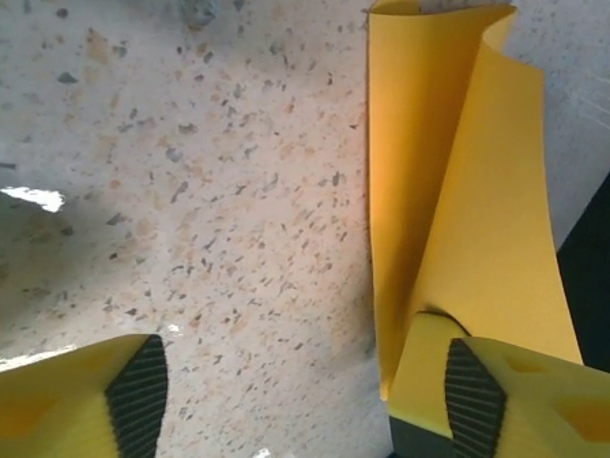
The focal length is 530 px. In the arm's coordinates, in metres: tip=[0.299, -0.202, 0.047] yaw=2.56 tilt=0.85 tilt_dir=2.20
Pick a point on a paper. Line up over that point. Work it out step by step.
Paper: at (463, 248)
Where the gripper would land: (179, 248)
Offset right in the image ≈ 0.076 m
Offset up in the image ≈ -0.042 m
Image right, in the arm's axes = (cos(yaw), sin(yaw)) = (cos(2.56), sin(2.56)) = (-0.836, 0.549)
Image up, in the arm's axes = (-sin(yaw), cos(yaw)) = (-0.549, -0.836)
Move = offset right × image right + offset up × image up = 0.076 × (-0.836, 0.549) + (-0.042) × (-0.549, -0.836) = (-0.040, 0.077) m
Goal = tip + move = (0.299, -0.202) + (-0.040, 0.077) = (0.259, -0.125) m
Distance to move = √((-0.040)² + 0.077²) = 0.087 m
Lined up to begin with (within 0.02 m)? 0.087 ≥ 0.02, so no
